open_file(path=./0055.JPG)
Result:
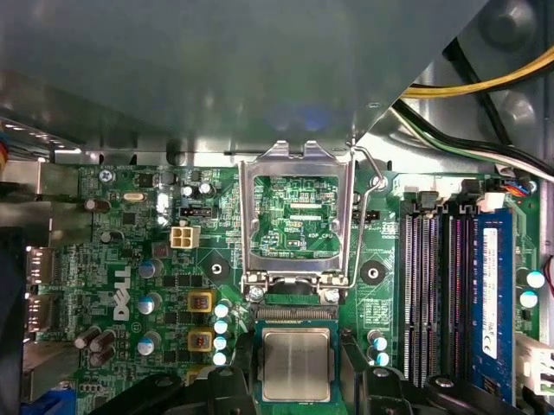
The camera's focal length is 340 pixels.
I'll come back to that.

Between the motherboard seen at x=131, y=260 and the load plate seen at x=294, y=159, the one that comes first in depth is the load plate.
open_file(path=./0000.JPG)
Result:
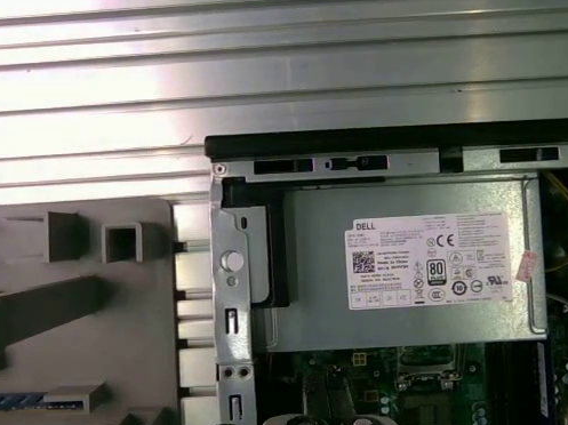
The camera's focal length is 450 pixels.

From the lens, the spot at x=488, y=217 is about 209 millimeters away.
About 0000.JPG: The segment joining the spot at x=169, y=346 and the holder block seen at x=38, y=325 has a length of 108 millimeters.
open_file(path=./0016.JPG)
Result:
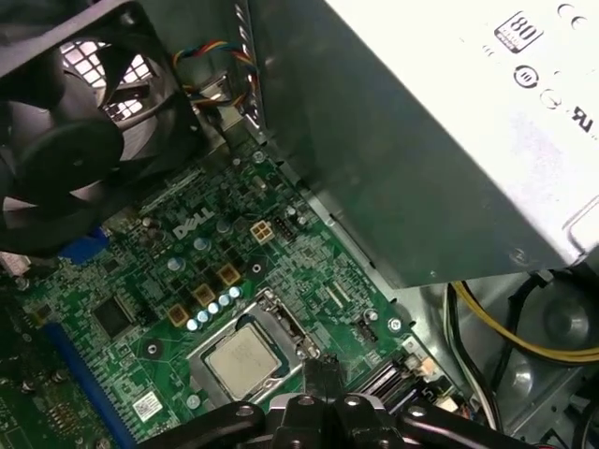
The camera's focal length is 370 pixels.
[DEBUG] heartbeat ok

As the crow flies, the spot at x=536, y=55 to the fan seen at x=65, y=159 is 148 millimeters.
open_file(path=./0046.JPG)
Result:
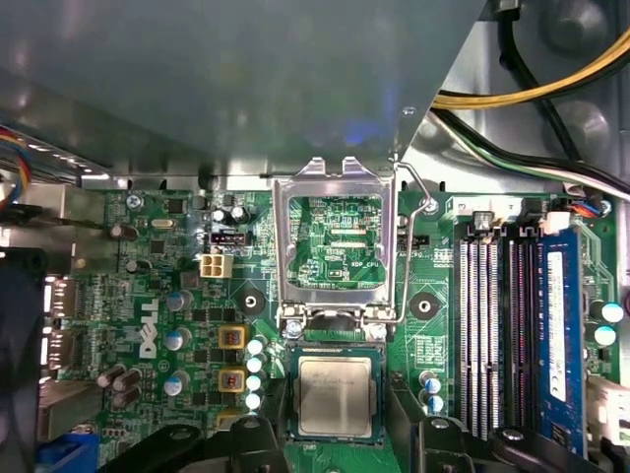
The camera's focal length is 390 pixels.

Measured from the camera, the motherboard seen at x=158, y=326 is 174 millimeters away.
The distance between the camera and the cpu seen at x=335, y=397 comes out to 159 millimeters.
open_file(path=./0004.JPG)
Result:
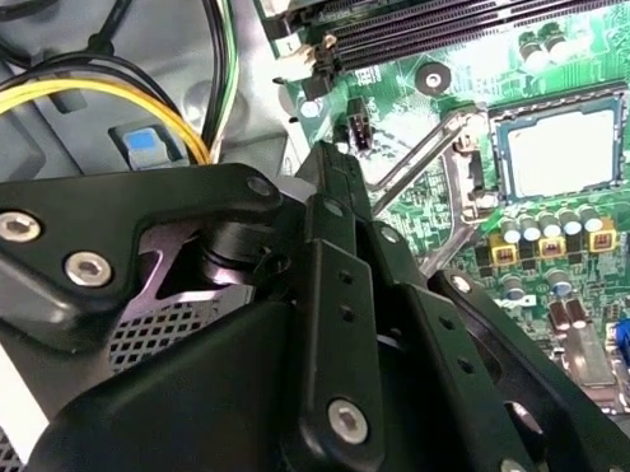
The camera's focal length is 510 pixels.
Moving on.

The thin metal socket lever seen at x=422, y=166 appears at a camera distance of 183 millimeters.
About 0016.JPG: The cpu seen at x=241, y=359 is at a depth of 205 millimeters.
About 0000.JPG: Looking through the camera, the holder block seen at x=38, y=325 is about 290 millimeters away.
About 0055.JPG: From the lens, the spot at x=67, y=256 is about 167 millimeters away.
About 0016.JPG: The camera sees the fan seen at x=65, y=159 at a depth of 128 millimeters.
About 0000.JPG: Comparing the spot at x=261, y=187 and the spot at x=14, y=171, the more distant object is the spot at x=14, y=171.
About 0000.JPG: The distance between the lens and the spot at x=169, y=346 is 370 millimeters.
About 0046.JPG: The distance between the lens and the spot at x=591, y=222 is 164 millimeters.
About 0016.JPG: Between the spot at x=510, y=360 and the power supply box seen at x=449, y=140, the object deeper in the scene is the spot at x=510, y=360.
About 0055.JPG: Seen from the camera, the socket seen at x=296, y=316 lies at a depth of 156 millimeters.
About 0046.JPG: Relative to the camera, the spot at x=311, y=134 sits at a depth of 126 millimeters.
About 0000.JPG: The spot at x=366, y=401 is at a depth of 344 millimeters.
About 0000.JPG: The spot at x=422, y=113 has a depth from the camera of 370 millimeters.
